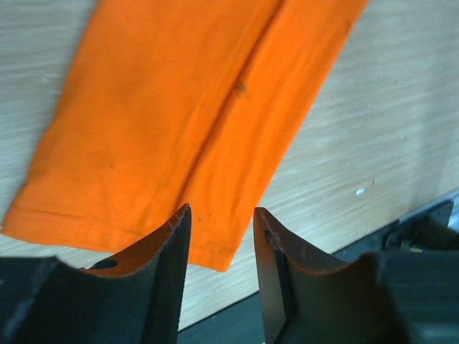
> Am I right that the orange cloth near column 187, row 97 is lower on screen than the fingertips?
no
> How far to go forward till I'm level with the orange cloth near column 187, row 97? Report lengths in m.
0.13 m
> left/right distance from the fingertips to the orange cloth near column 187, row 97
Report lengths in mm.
left: 33 mm
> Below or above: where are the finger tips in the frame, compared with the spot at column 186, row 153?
below
